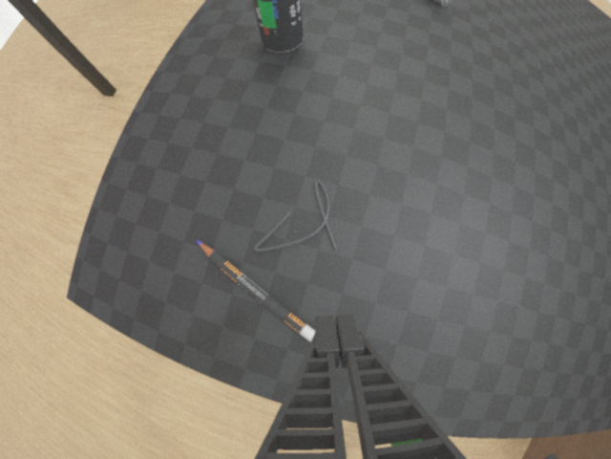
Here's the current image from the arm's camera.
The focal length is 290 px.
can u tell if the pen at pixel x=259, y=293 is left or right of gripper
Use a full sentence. Aligning the TCP with the pen at pixel x=259, y=293 requires a shift to the left.
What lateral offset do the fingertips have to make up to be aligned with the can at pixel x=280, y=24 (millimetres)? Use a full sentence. The horizontal offset in the image from the tool tip to the can at pixel x=280, y=24 is 41 mm to the left.
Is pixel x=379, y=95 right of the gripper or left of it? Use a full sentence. From the hand's current position, pixel x=379, y=95 is to the right.
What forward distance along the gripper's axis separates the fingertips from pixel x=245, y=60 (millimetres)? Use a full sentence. Measured along the approach axis, the fingertips are short of pixel x=245, y=60 by 256 mm.
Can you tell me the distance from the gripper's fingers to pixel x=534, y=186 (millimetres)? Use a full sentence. Distance from the claw tips to pixel x=534, y=186 is estimated at 319 mm.
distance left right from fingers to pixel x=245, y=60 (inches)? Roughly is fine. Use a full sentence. In the left-right direction, pixel x=245, y=60 is displaced from the claw by 3 in to the left.
